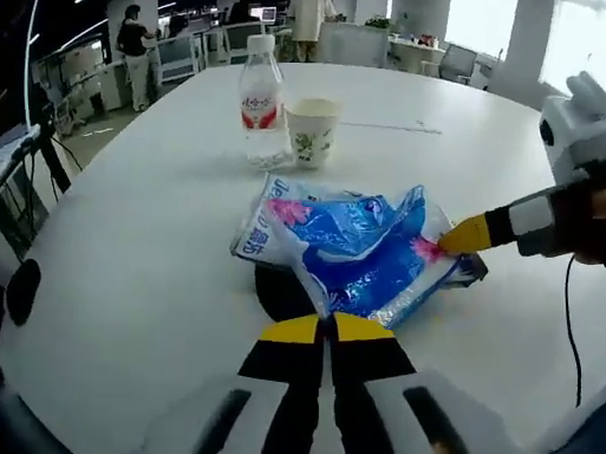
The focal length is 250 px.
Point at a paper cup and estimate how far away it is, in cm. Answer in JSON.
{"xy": [312, 118], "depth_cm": 28.1}
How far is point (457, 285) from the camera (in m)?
0.183
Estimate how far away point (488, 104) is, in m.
0.753
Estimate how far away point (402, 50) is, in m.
2.928
